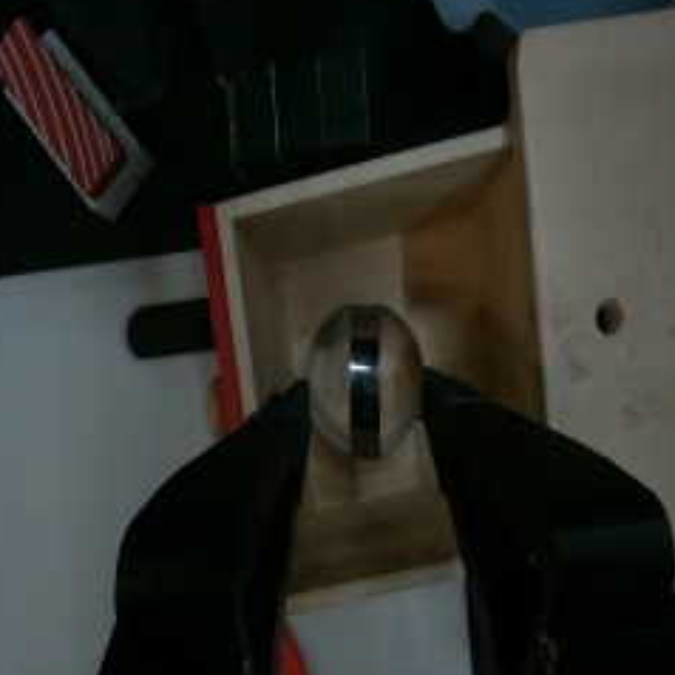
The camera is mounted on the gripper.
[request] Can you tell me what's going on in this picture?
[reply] In a dim scene, a black gripper holds a shiny rounded object above a pulled-out wooden drawer with a red front edge, with a red-and-white striped object lying on a dark surface nearby.
[request] What distance separates the spot at (364, 372) from the camera?
[reply] Around 152 millimetres
[request] From the camera, how far is the surface at (117, 463)?
[reply] Around 270 millimetres
[request] What's the distance to the surface at (412, 245) from the camera position?
[reply] Around 260 millimetres
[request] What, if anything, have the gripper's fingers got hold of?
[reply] The gripper is holding a shiny, rounded object with a dark, reflective band down its middle.
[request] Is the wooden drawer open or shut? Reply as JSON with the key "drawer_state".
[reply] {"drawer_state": "open"}
[request] What's the distance to the surface at (316, 656) from the camera position?
[reply] Around 257 millimetres
